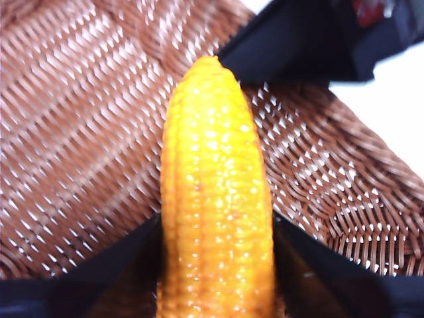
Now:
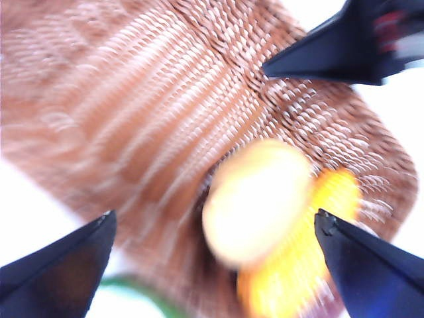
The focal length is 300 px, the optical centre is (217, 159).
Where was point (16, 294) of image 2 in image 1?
on the gripper
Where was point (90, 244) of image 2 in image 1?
on the gripper
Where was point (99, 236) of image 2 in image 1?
on the gripper
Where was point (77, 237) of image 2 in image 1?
on the gripper
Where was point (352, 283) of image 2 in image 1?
on the gripper
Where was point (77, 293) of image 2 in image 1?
on the gripper
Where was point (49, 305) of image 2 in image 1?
on the gripper
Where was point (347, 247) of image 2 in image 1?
on the gripper
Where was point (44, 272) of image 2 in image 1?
on the gripper
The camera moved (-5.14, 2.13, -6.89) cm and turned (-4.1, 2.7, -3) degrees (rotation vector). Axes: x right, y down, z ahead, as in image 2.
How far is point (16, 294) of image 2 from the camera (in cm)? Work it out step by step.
Same point in image 1: it moves with the camera, so can't triangulate
Depth by eye: about 6.6 cm
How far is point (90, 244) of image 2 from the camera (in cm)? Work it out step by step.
Same point in image 1: it moves with the camera, so can't triangulate
Depth by eye: about 10.1 cm
